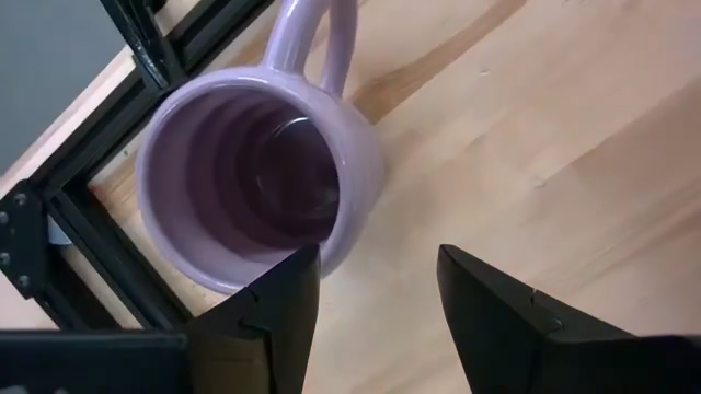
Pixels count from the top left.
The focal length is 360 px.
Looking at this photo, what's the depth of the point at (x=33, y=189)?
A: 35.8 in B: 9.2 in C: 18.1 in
B
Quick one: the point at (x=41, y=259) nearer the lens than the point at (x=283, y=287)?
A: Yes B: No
B
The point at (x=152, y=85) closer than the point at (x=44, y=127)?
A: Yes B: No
A
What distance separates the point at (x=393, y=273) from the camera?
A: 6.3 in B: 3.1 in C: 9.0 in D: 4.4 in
C
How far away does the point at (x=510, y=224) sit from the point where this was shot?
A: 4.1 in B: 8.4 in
B
